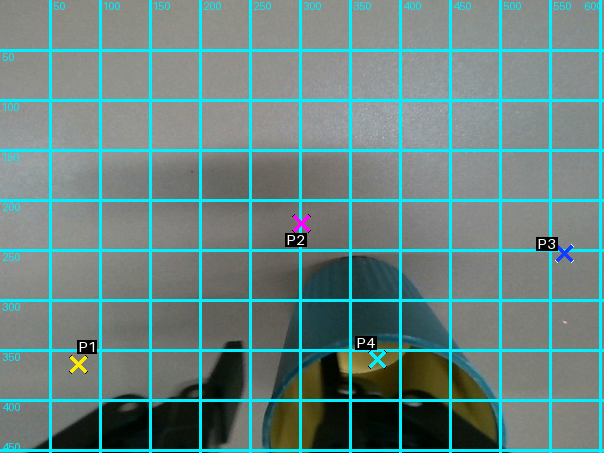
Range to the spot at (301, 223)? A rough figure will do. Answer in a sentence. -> The camera sees the spot at (301, 223) at a depth of 20 cm.
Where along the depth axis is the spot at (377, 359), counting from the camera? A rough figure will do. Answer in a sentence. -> From the viewpoint of this photo, the spot at (377, 359) is 21 cm away.
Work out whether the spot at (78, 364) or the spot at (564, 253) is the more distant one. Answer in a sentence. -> Of the spot at (78, 364) and the spot at (564, 253), the one with the larger depth is the spot at (78, 364).
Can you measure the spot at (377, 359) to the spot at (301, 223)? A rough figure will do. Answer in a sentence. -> The real-world distance between the spot at (377, 359) and the spot at (301, 223) is approximately 9 cm.
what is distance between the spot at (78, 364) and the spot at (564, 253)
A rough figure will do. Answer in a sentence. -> Going straight from the spot at (78, 364) to the spot at (564, 253) covers 30 cm.
